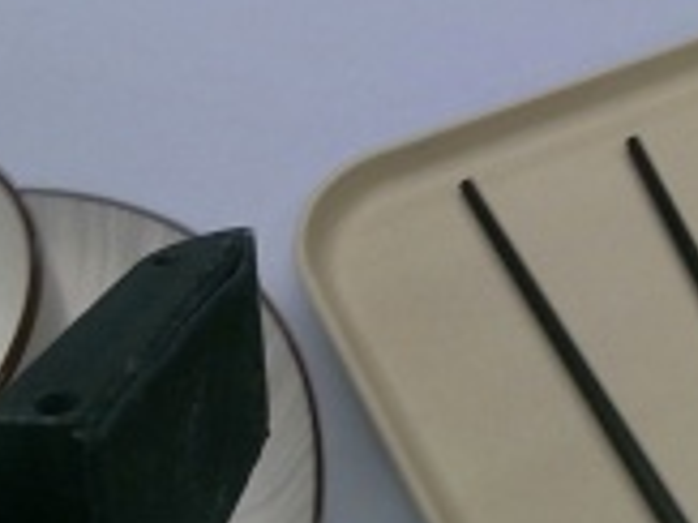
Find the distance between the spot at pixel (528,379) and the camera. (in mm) Maybe 221 millimetres.
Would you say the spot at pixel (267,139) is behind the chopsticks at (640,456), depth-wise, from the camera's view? Yes
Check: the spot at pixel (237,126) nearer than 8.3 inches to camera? No
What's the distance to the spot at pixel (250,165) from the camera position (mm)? It's roughly 286 millimetres from the lens.
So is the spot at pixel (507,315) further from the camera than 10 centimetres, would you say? Yes
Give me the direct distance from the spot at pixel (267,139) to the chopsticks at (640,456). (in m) About 0.151 metres, straight-line.
